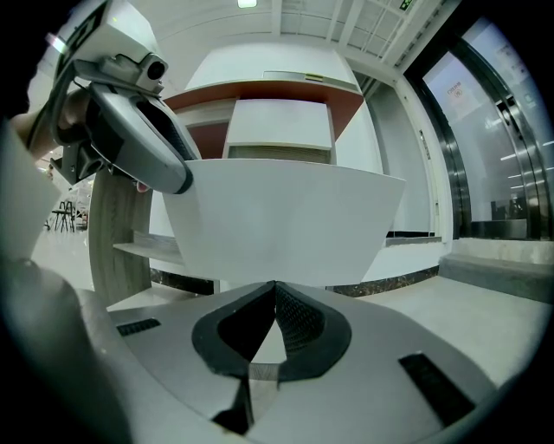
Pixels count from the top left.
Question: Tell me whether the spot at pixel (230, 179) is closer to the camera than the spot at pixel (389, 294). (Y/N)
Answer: Y

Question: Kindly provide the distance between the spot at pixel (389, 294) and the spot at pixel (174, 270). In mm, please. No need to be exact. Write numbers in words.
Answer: one thousand three hundred twenty-eight millimetres

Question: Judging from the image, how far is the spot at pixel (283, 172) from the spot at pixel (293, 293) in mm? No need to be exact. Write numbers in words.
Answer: eighty-five millimetres

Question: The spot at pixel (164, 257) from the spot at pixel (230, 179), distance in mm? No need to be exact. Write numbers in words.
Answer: four hundred forty-eight millimetres

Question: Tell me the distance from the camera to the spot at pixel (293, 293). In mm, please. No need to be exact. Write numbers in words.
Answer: eighty-eight millimetres

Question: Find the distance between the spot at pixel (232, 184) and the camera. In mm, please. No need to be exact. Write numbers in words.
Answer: eighty-two millimetres

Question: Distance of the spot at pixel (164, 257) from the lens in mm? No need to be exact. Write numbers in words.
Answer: three hundred thirty-six millimetres

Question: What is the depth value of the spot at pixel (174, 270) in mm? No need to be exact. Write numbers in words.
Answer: five hundred eighty-five millimetres

